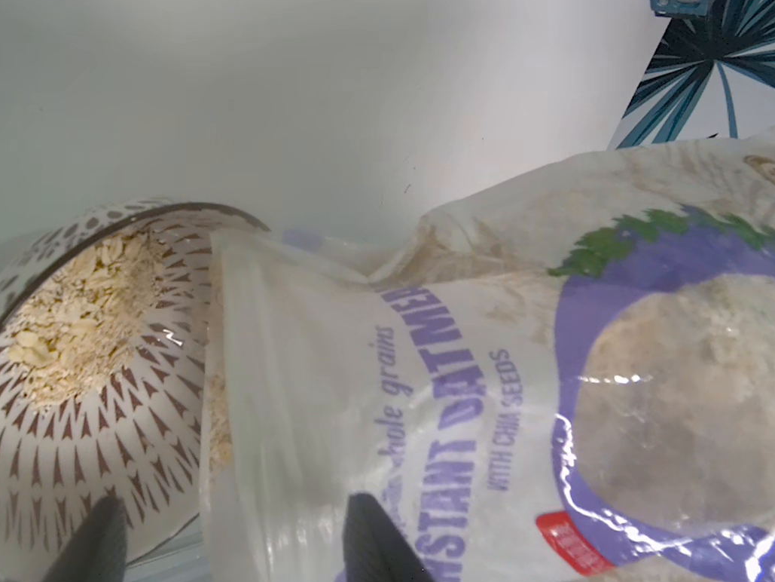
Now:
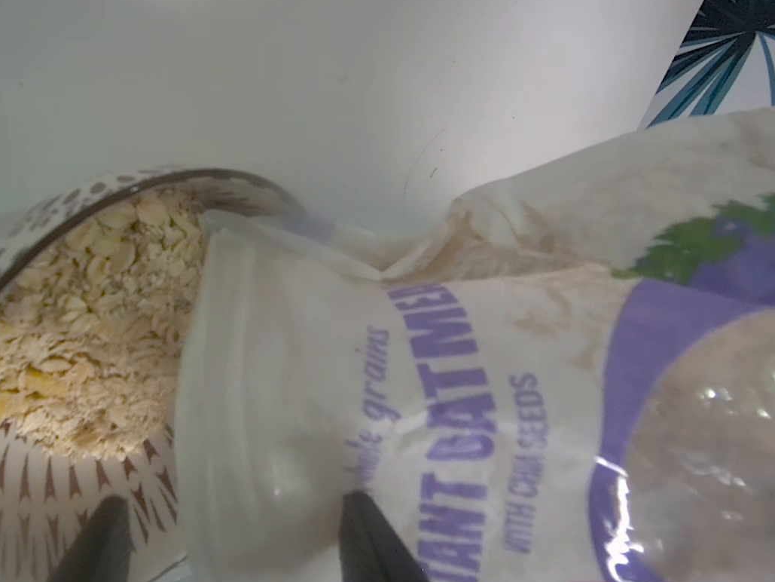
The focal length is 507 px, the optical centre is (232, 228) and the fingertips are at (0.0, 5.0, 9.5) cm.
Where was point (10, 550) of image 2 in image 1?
[25, 527]
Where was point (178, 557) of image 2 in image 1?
[169, 534]
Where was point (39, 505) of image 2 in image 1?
[49, 490]
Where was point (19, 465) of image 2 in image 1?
[31, 455]
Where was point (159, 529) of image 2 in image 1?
[153, 510]
